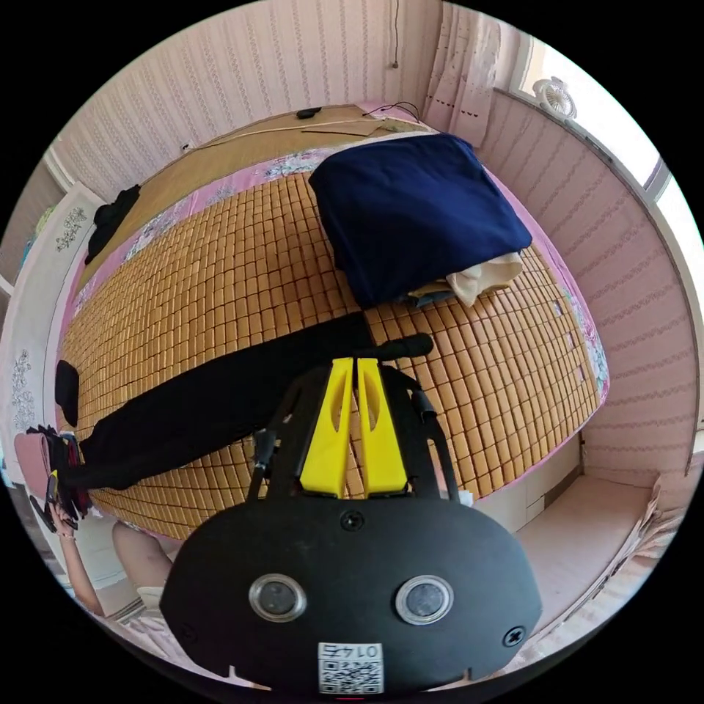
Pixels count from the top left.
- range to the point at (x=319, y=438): 2.8 inches
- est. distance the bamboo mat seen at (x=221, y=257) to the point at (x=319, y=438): 16.3 inches
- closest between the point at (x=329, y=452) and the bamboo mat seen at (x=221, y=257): the point at (x=329, y=452)
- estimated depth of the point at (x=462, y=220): 6.9 inches
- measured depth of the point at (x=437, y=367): 10.5 inches
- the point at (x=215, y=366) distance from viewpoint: 10.6 inches
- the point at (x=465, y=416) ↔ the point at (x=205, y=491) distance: 15.9 inches
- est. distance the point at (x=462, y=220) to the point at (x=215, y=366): 14.8 inches
